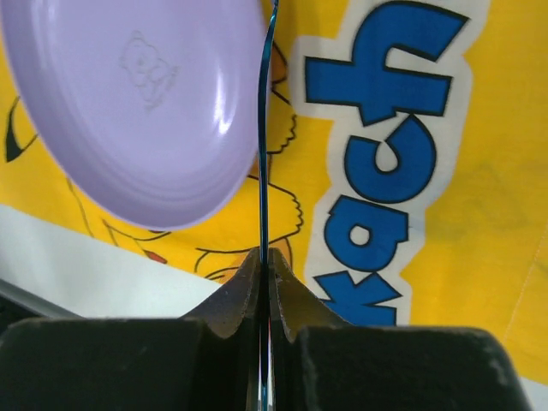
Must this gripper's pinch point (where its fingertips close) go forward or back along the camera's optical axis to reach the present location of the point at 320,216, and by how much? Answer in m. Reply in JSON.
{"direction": "forward", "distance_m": 0.047}

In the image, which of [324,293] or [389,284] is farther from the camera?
[324,293]

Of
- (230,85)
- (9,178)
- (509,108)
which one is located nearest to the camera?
(509,108)

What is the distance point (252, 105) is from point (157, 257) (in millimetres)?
167

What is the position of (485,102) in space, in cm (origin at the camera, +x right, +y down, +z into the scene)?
(8.8, -4.4, 13.9)

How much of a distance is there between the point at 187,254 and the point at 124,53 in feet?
0.479

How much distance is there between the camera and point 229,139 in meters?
0.195

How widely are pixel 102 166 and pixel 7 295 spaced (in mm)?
367

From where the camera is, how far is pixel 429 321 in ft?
0.628

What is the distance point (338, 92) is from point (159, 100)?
0.115m

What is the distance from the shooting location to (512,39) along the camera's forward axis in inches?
5.02

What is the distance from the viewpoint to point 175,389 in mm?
30

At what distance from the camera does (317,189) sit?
19.1cm

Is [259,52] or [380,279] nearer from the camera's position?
[259,52]

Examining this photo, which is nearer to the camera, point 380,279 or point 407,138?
point 407,138

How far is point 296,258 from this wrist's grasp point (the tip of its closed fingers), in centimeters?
7.1

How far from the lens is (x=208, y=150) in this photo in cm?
20.8

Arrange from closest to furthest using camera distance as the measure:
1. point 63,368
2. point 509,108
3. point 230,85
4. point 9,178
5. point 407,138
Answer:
point 63,368 → point 509,108 → point 407,138 → point 230,85 → point 9,178

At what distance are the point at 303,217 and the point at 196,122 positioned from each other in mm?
87

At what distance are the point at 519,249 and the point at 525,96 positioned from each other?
0.070 metres

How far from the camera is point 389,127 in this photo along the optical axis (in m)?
0.160

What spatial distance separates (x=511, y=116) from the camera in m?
0.137

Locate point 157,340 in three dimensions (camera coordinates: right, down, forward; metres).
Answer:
(-0.011, 0.013, 0.033)

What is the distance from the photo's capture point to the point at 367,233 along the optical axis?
0.615 ft

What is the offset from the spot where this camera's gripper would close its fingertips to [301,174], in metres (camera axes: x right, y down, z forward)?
(0.020, -0.040, 0.042)

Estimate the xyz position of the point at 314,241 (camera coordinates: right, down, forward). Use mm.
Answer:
(25, 20, 206)

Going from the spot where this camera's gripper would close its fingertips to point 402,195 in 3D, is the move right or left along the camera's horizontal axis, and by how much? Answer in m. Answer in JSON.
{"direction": "right", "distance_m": 0.069}
